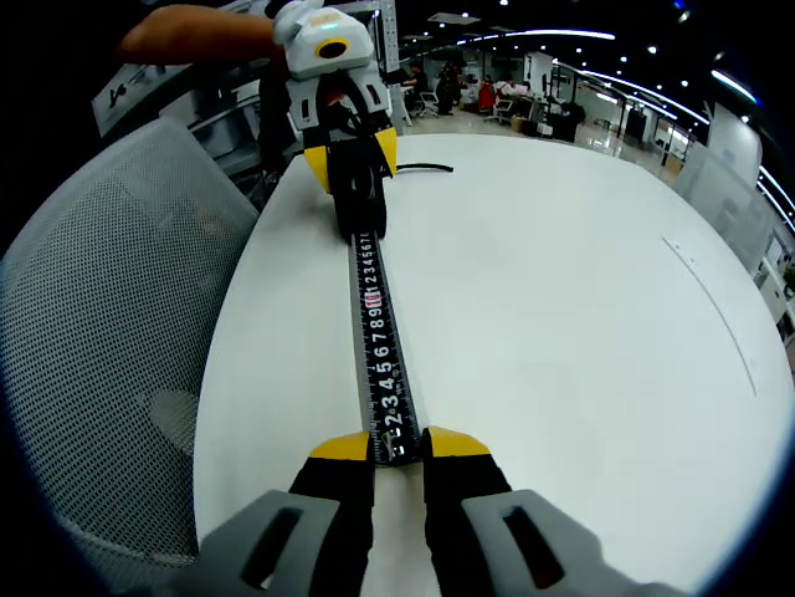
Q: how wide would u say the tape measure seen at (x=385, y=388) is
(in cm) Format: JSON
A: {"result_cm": 2.3}
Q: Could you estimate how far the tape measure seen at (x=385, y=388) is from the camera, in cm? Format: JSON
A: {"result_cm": 13.1}
